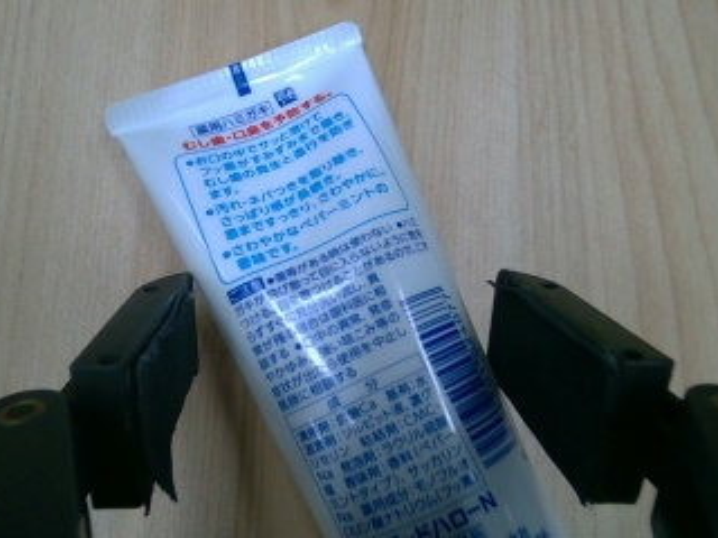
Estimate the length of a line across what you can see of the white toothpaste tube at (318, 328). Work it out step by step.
Actual size ≈ 4.6 cm
Opposite edges: (236, 362), (452, 274)
Size in the image = √((452 - 236)² + (362 - 274)²) = 233 px
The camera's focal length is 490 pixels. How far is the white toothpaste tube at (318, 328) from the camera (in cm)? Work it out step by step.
Distance from the camera = focal length × actual size / size in the image = 490 × 4.6 / 233 = 9.7 cm
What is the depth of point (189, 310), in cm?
8.6
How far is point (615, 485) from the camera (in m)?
0.068
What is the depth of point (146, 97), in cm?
11.0
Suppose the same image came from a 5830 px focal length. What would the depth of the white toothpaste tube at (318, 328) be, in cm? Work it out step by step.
Distance from the camera = focal length × actual size / size in the image = 5830 × 4.6 / 233 = 115.1 cm
